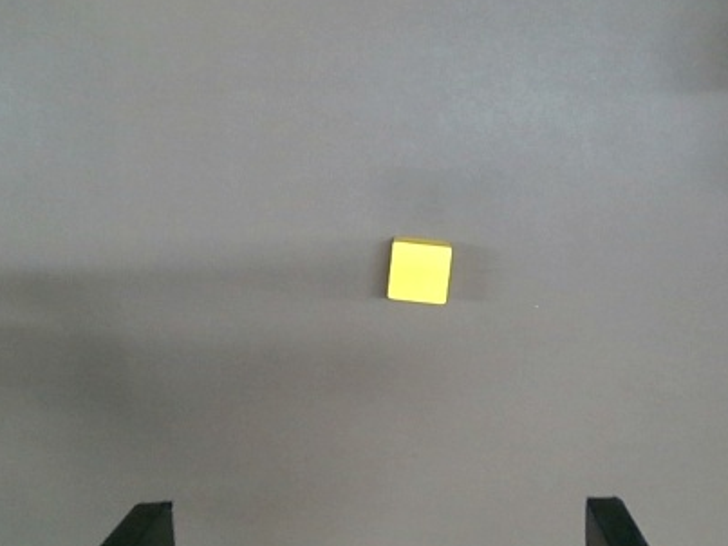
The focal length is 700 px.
Operator: How far past the fingertips, in the pointing direction, is the yellow block?
A) 42.7 centimetres B) 20.0 centimetres
Robot: A
Operator: the move, not forward, that aims the claw at the yellow block?
Robot: 0.9 centimetres right / 0.6 centimetres up
